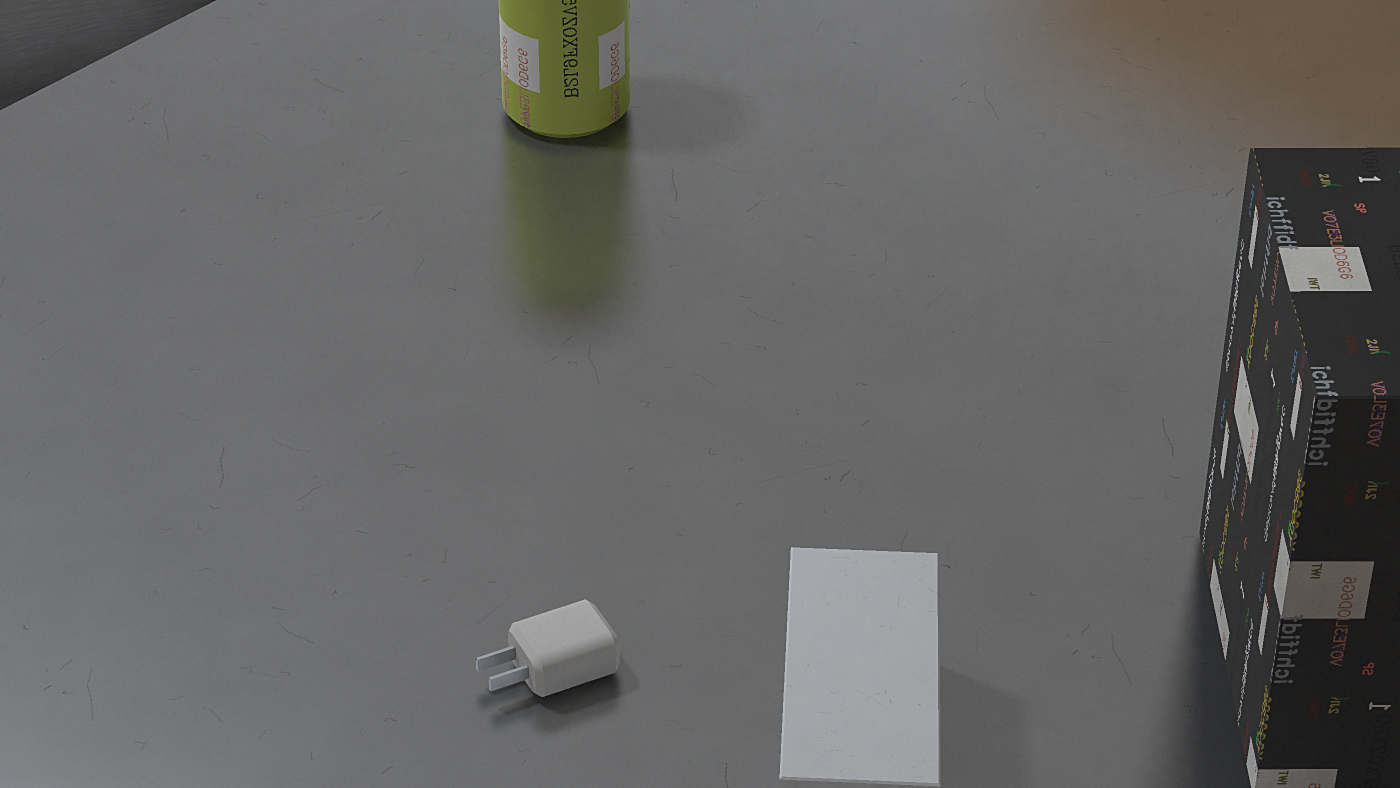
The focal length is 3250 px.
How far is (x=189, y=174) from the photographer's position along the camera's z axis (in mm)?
1588

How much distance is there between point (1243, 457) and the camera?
1.273 meters

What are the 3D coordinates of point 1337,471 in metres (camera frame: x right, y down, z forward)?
(0.226, 0.028, 1.154)

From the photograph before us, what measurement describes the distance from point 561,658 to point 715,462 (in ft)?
0.527

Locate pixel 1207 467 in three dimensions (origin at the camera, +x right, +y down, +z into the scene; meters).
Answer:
(0.221, 0.032, 1.414)

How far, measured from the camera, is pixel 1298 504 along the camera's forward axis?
116.4cm

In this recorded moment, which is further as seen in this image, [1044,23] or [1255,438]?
[1044,23]

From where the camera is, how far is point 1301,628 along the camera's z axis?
120.0 centimetres

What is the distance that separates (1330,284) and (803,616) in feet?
0.776

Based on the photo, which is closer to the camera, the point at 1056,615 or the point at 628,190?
the point at 1056,615

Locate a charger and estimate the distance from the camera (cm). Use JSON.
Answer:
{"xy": [556, 650], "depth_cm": 128.8}

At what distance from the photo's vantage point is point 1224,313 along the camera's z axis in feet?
4.931

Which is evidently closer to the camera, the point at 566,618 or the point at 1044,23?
the point at 566,618

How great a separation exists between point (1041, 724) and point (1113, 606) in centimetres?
7.9

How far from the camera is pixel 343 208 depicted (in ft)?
5.138

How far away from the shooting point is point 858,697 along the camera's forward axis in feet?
3.980

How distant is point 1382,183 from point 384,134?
56.6 centimetres

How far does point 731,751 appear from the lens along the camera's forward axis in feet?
4.178
